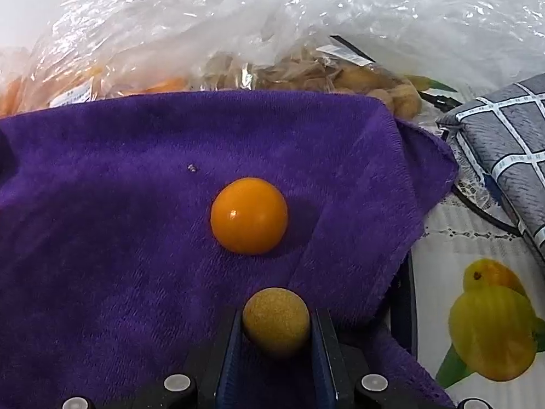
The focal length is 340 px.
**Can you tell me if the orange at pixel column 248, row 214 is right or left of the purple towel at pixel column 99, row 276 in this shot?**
right

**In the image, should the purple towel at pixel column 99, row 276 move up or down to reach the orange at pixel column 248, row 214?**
up

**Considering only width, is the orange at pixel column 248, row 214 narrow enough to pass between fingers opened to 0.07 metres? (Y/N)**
Y

